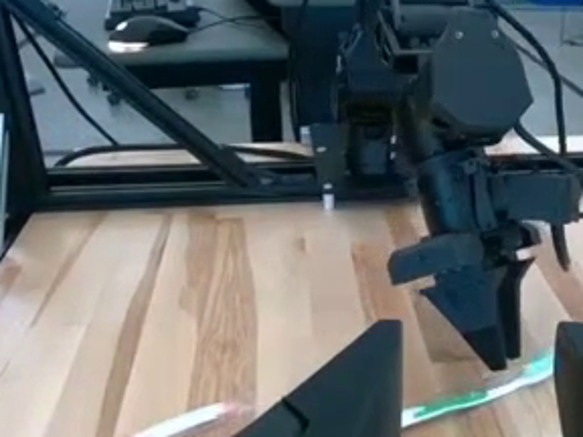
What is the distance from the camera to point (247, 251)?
65.4 cm

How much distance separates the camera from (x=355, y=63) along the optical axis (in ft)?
2.174

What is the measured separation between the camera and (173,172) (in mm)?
779

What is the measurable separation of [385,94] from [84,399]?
393 mm

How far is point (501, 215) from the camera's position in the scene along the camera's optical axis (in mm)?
440

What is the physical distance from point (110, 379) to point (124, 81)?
30.9 cm

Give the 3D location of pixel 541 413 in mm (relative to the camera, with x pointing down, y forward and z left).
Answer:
(138, 436, -175)

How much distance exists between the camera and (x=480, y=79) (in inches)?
15.07

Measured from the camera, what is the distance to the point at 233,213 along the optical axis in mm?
730

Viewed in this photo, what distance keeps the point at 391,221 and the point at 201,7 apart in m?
0.791

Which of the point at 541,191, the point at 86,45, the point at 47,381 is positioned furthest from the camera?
the point at 86,45

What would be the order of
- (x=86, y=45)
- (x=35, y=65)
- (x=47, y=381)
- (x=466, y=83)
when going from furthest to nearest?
(x=35, y=65) → (x=86, y=45) → (x=47, y=381) → (x=466, y=83)

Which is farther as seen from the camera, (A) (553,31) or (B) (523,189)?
(A) (553,31)

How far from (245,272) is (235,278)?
0.53 inches

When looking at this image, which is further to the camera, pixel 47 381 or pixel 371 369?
pixel 47 381

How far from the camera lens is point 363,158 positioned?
0.736 meters

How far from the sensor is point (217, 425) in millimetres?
453

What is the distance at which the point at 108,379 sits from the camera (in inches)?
19.80

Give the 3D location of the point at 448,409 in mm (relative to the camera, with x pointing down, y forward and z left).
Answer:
(133, 441, -108)

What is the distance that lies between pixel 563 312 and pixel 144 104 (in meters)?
0.450

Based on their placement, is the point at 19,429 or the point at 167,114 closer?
the point at 19,429

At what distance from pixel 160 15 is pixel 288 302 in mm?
748

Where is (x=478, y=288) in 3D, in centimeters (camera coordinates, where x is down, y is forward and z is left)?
(4.7, 42.9, -12.6)
